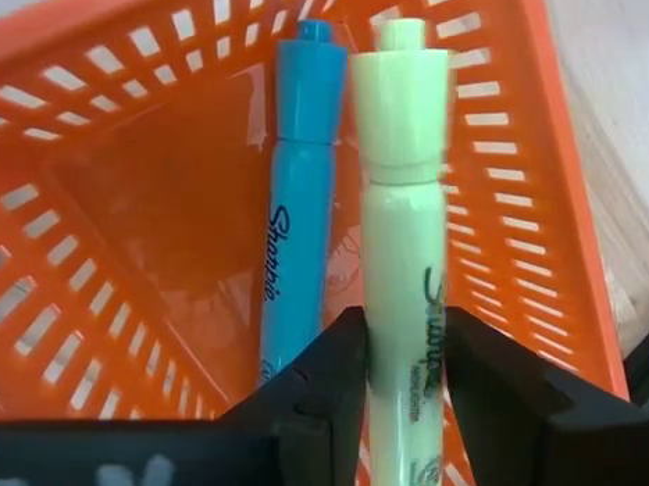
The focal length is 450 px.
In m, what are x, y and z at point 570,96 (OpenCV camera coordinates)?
(0.086, -0.051, 0.151)

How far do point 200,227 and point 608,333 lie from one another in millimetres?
112

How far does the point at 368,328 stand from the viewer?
0.311 feet

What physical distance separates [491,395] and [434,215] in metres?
0.034

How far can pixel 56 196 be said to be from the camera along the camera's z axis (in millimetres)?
114

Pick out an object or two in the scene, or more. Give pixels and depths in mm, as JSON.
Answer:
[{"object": "pale green marker", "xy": [403, 229], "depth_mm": 85}, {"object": "orange basket", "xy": [109, 172], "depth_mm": 119}]

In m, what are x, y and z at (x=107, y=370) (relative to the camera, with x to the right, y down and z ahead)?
(-0.049, 0.029, 0.106)

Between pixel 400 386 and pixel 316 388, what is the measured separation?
0.105 ft

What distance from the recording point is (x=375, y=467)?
102 mm

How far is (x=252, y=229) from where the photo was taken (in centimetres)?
13.3

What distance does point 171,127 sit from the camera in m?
0.120

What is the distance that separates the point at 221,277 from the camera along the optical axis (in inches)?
5.30

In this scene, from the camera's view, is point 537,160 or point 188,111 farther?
point 188,111

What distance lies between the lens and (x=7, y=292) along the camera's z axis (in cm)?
8.7

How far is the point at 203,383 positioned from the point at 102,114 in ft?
0.268

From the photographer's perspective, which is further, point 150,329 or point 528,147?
point 150,329

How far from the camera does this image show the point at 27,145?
0.341 ft

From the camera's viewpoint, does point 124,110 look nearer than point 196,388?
Yes
